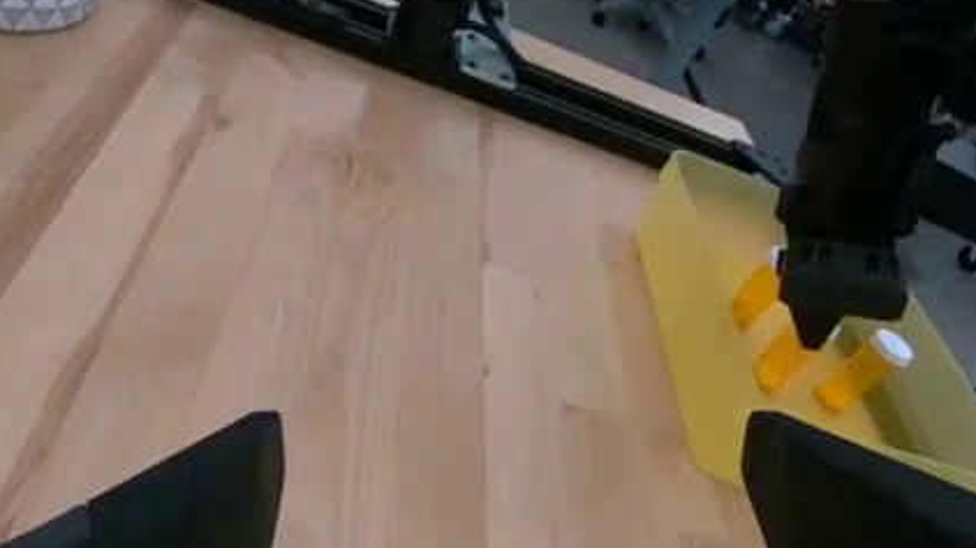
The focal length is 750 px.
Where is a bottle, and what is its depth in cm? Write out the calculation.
Location: (882, 354)
Endpoints: (829, 407), (901, 338)
Size in the image = sqrt((901 - 829)^2 + (407 - 338)^2) = 100 px
Real size ≈ 6.5 cm
Distance = focal length * real size / size in the image = 750 * 6.5 / 100 = 48.8 cm
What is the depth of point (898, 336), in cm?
48.2
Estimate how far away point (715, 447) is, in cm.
41.3
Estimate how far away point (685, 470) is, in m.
0.418
